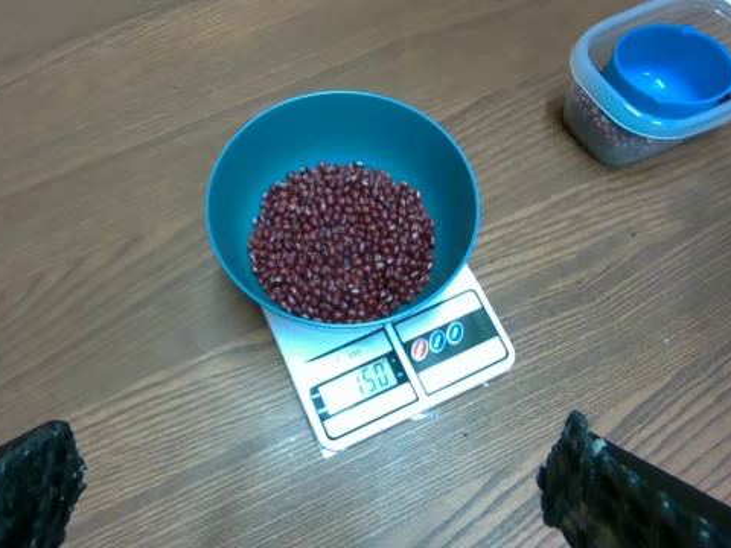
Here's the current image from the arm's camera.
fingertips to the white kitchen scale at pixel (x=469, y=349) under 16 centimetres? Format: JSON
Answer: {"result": false}
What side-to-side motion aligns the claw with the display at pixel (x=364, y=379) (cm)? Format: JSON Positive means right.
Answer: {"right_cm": 3.0}
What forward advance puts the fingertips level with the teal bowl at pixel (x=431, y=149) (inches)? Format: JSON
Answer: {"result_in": 10.5}
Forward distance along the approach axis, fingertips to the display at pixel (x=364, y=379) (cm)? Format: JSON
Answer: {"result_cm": 20.6}
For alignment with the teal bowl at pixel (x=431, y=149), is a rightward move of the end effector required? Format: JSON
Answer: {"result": true}
